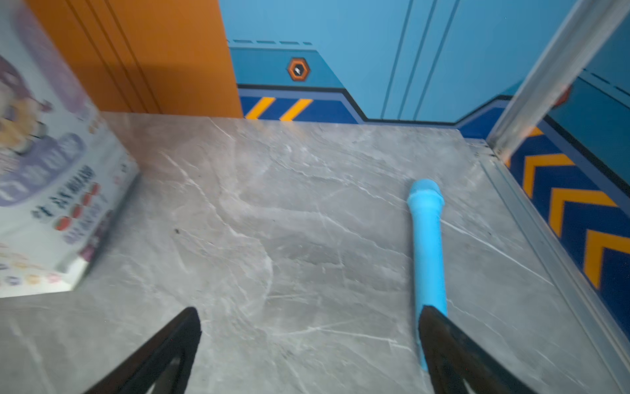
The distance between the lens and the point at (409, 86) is 45 centimeters.
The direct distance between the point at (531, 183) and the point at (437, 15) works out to 35 centimeters.
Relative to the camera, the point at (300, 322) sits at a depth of 26 centimeters.
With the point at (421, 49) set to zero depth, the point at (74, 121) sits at -17 centimeters.
